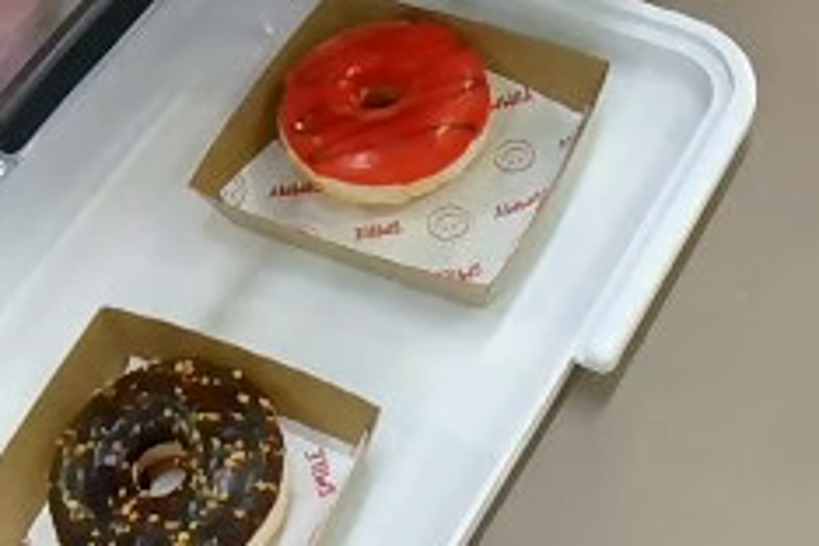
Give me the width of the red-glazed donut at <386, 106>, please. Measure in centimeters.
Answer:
9.3 cm
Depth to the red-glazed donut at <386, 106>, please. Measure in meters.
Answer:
0.542 m
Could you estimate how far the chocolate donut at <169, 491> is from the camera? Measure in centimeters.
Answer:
45.6 cm
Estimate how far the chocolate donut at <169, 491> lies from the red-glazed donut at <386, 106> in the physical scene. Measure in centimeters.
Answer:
19.4 cm
